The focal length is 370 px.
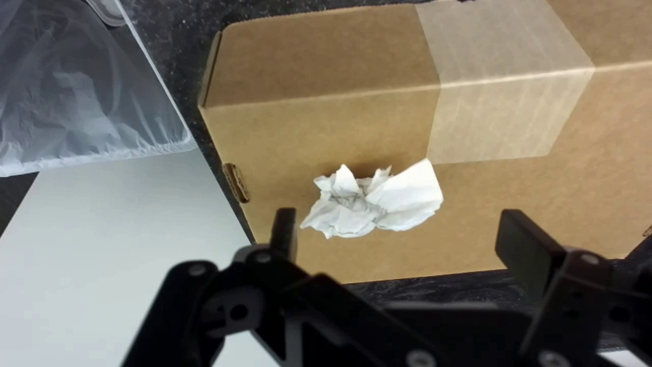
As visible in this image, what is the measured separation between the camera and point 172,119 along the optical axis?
531 mm

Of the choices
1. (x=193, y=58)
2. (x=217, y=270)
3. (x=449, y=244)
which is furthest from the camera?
(x=449, y=244)

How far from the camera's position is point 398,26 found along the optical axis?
216mm

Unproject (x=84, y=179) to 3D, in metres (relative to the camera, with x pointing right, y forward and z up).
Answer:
(-0.540, 0.828, 0.010)

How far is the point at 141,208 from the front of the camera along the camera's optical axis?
29.90 inches

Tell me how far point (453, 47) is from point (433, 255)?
6.88 inches

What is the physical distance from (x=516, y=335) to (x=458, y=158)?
5.90 inches

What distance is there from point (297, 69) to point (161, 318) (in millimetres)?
148

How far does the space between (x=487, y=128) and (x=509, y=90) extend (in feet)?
0.08

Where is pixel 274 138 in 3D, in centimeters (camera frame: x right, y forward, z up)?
(-2.9, 20.4, 2.5)

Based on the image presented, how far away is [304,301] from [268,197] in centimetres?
15.9

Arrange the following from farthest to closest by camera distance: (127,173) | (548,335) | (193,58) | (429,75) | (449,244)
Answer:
1. (127,173)
2. (449,244)
3. (193,58)
4. (429,75)
5. (548,335)

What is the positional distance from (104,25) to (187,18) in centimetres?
55.0

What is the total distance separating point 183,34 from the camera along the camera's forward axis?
0.795ft

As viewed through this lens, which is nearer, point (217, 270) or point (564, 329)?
point (564, 329)

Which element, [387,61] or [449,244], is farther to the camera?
[449,244]

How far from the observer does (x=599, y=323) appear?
8.4cm

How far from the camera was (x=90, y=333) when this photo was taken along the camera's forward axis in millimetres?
612

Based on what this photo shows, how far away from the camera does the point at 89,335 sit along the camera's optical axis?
2.000 feet

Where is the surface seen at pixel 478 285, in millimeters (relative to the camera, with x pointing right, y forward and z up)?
(223, 555, -150)

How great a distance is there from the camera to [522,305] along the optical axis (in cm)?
55.1

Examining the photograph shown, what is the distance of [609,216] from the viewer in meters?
0.28

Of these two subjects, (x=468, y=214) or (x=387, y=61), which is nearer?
(x=387, y=61)
